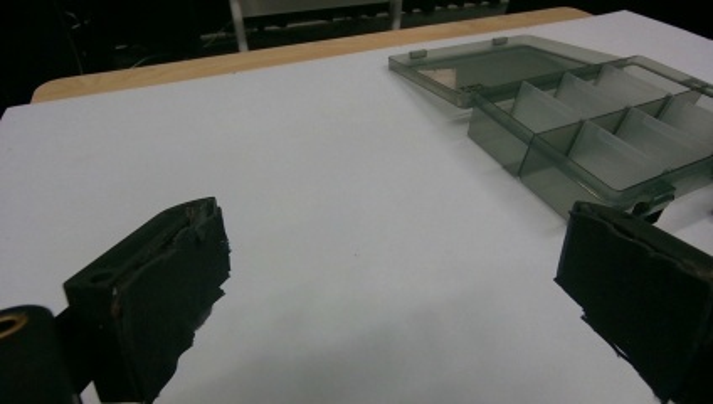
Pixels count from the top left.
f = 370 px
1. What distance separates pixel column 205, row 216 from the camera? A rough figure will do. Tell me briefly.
Its depth is about 0.08 m.
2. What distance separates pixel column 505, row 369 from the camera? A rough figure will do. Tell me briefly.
Its depth is about 0.18 m.
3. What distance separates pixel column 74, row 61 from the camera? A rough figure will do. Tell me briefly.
Its depth is about 1.11 m.
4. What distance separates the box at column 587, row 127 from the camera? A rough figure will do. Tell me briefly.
Its depth is about 0.26 m.
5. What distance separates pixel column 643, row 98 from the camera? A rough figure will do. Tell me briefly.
Its depth is about 0.31 m.
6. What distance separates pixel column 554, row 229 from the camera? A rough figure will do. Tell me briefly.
Its depth is about 0.24 m.
